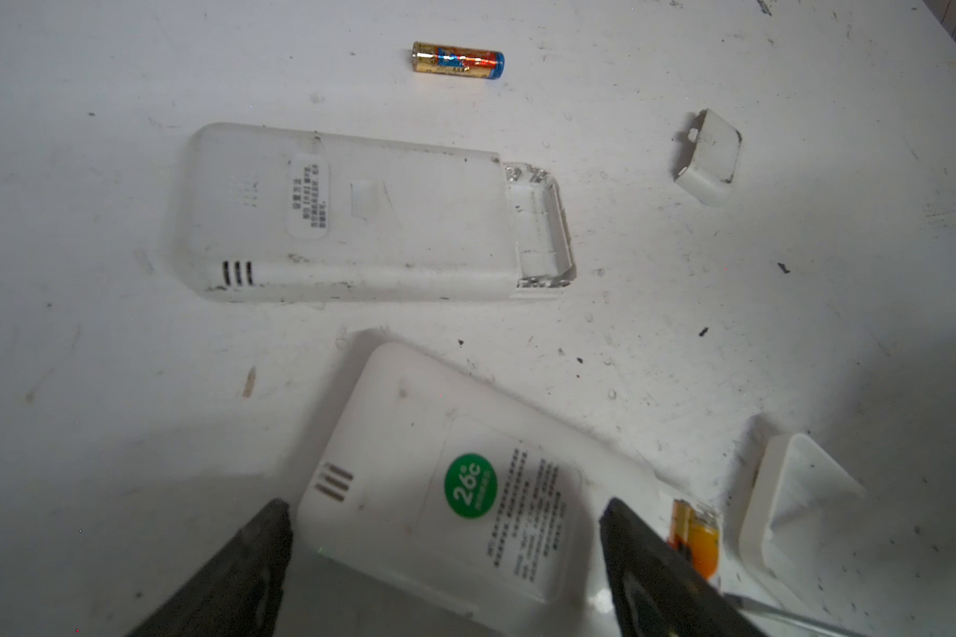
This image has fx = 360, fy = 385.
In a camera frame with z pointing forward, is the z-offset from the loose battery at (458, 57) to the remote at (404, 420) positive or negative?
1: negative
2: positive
1: negative
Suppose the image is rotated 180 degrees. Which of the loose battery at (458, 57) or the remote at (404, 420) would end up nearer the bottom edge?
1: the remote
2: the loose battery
2: the loose battery
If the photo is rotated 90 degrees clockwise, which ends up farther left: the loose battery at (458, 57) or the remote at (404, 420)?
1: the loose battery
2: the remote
2: the remote
